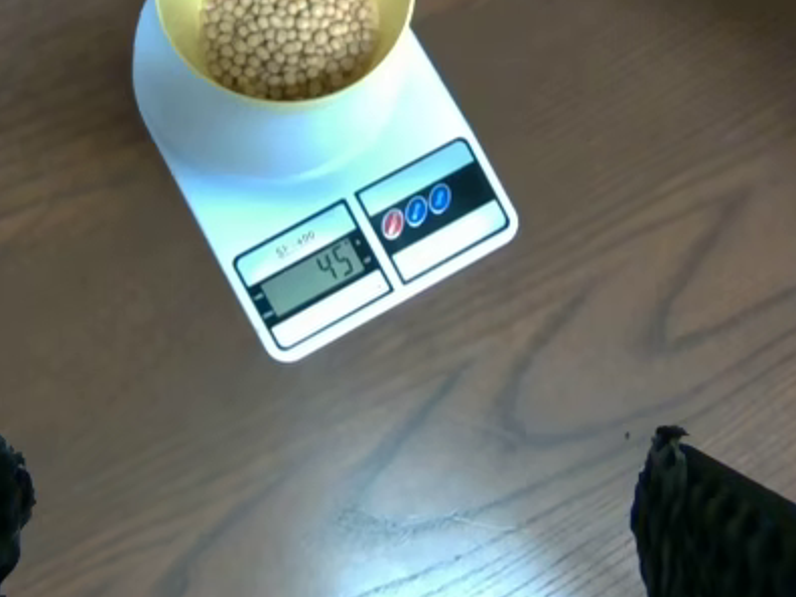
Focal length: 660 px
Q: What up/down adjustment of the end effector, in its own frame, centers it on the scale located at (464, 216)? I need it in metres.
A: down 0.066 m
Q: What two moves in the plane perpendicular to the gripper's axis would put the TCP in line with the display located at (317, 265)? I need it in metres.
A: left 0.010 m and down 0.086 m
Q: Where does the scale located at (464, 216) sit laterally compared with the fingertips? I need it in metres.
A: right 0.068 m
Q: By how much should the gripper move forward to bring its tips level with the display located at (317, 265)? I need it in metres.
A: 0.233 m
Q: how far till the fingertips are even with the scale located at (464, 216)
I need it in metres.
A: 0.251 m
